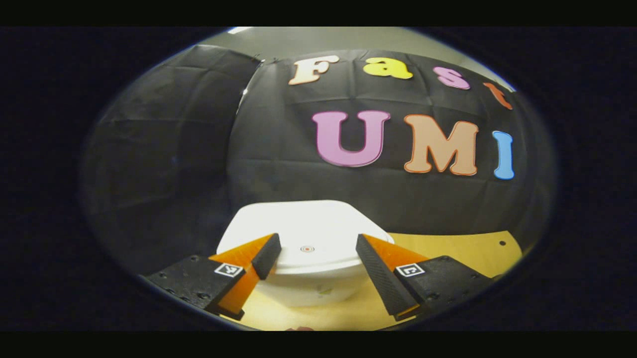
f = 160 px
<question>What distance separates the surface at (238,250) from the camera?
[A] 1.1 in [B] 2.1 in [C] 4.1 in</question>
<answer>[C] 4.1 in</answer>
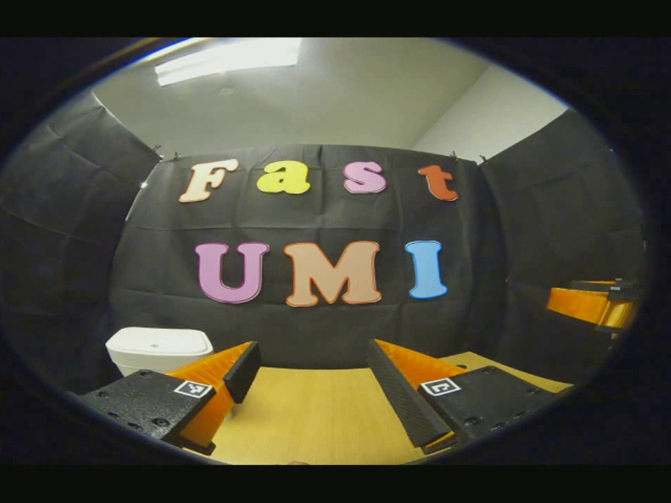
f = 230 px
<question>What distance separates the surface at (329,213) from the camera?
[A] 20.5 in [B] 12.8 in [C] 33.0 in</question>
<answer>[C] 33.0 in</answer>
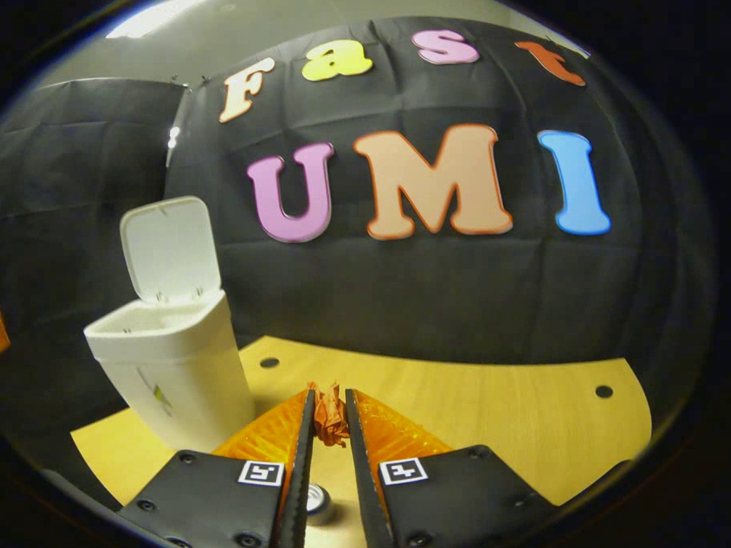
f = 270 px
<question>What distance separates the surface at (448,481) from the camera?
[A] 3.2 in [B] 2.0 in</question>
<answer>[B] 2.0 in</answer>
